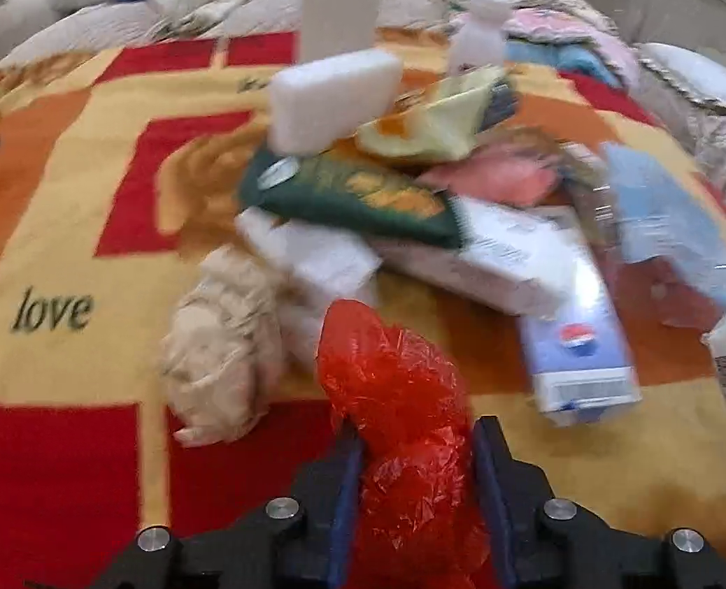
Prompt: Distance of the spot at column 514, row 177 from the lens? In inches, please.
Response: Close to 8.0 in.

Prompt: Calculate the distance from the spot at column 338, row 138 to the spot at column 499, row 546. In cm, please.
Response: Roughly 25.2 cm in a straight line.

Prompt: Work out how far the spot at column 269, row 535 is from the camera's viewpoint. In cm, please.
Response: Estimated at 7.0 cm.

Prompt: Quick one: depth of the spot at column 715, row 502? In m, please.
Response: Around 0.136 m.

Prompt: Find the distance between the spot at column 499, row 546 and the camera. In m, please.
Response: It's roughly 0.072 m from the lens.

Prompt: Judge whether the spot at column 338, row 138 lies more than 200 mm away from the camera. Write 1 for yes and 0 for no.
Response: 1

